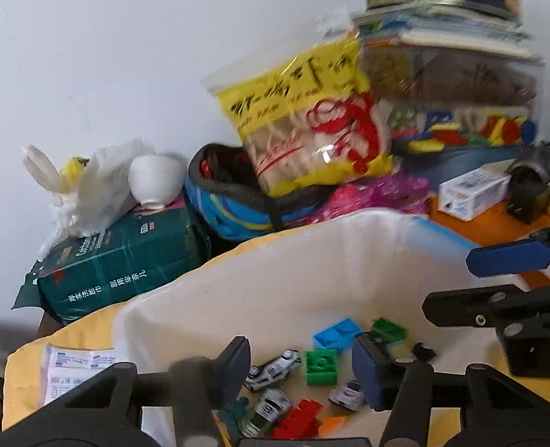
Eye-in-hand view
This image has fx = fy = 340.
Q: distance from camera to the blue brick near column 337, row 332?
a. 0.207 m
b. 0.131 m
c. 0.325 m
A: c
Q: Is the blue helmet near column 233, row 199 nearer to the camera than the open white plastic bin near column 255, row 272, or the other way round?
a. the open white plastic bin
b. the blue helmet
A: a
Q: What's the depth to the white bowl near column 154, row 179?
a. 0.479 m
b. 0.862 m
A: a
Q: need distance the blue brick near column 337, row 332 to the green box near column 119, row 263
a. 0.140 m
b. 0.300 m
A: b
Q: The green brick near column 321, row 367 and the yellow snack bag near column 315, row 122: how much farther off is the second one?
a. 0.104 m
b. 0.173 m
c. 0.063 m
d. 0.038 m
A: b
Q: What depth would a depth sensor at the camera report for the green box near column 119, row 263?
a. 1.253 m
b. 0.732 m
c. 0.428 m
A: c
Q: How far is the point at column 254, row 74 from me, looking through this camera?
a. 0.065 m
b. 0.131 m
c. 0.525 m
d. 0.262 m
A: c
